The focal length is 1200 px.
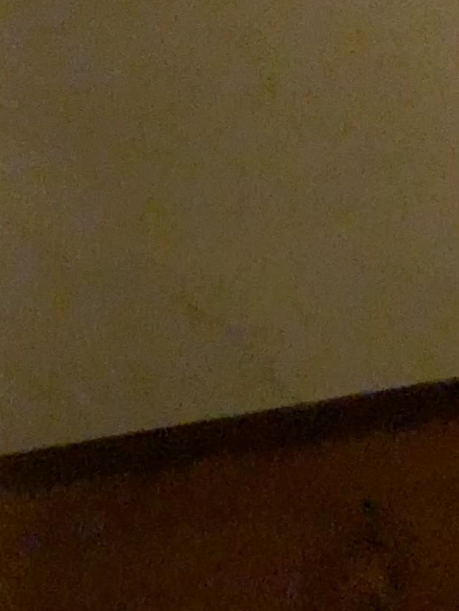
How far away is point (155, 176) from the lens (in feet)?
8.17

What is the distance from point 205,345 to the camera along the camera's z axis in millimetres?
2355

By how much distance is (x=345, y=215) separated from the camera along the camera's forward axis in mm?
2340

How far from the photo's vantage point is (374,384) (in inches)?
88.9

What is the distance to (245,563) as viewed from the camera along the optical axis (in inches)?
85.5

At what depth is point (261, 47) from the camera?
98.7 inches

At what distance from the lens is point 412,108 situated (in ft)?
7.75

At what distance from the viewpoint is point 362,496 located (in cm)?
214

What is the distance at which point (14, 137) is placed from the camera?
2621mm
